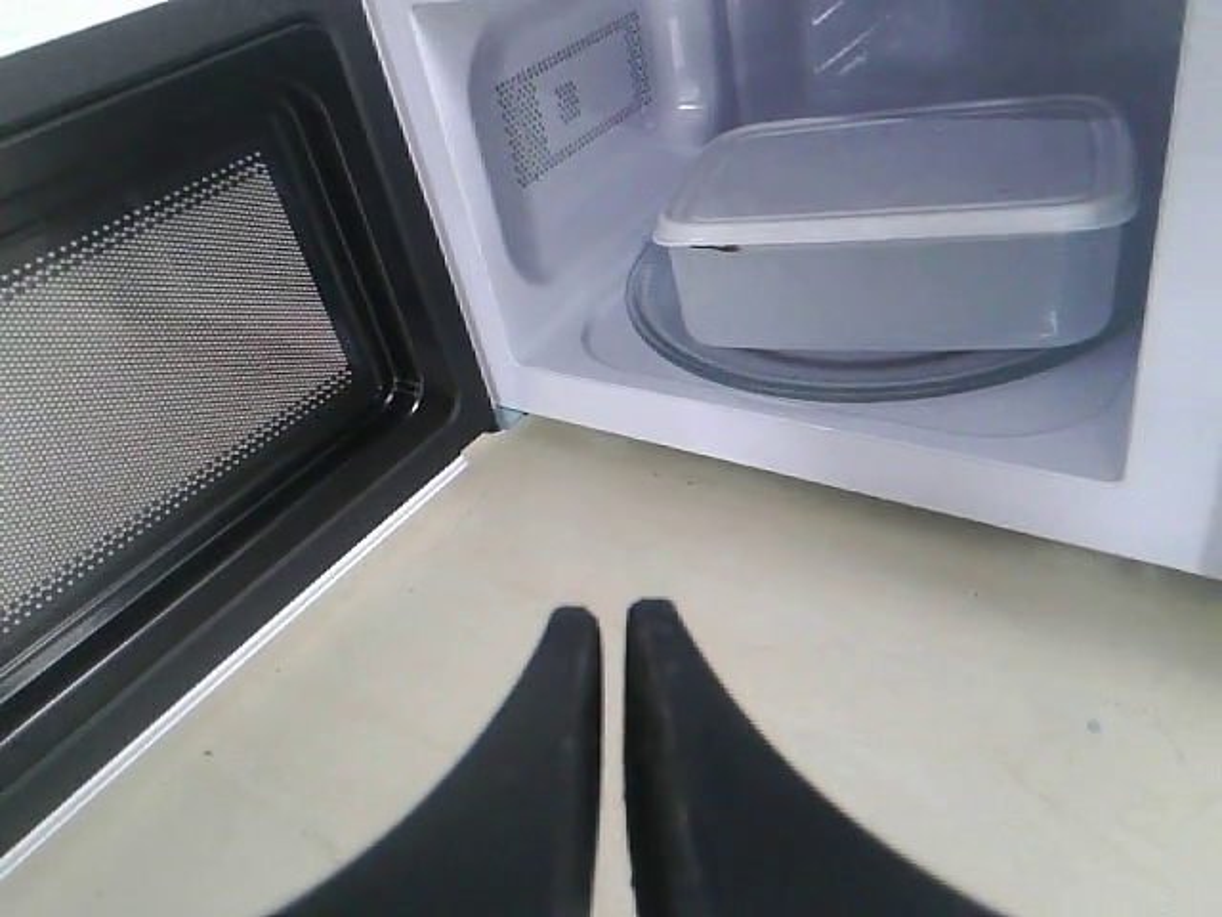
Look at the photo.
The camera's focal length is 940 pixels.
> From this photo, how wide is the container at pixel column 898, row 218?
About 6.8 inches.
